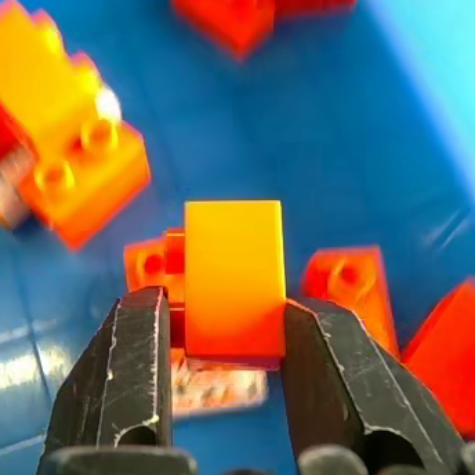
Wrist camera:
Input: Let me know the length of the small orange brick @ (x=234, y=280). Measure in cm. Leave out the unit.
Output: 3.1
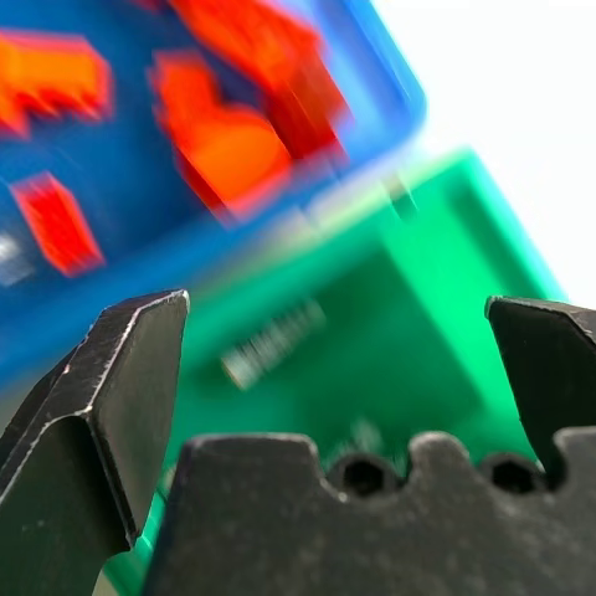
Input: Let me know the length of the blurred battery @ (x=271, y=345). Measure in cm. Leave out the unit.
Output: 4.4
